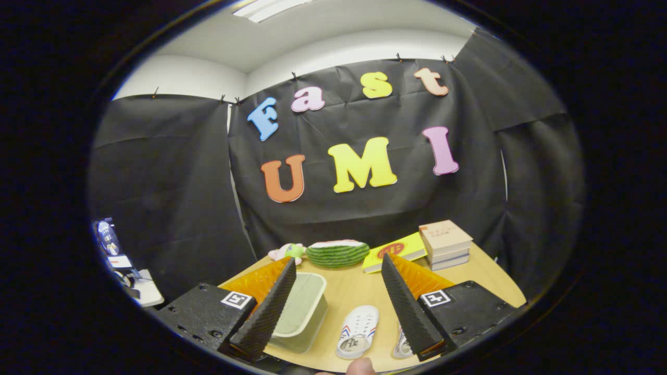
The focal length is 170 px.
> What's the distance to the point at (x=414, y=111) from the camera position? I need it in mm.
883mm, roughly.
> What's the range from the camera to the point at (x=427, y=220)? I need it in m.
Roughly 0.905m.
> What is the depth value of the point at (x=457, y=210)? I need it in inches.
About 33.6in.
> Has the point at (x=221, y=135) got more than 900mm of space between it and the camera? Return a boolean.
true
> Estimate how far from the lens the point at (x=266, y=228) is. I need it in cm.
I'd estimate 116.2cm.
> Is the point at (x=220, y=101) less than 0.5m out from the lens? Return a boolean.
false
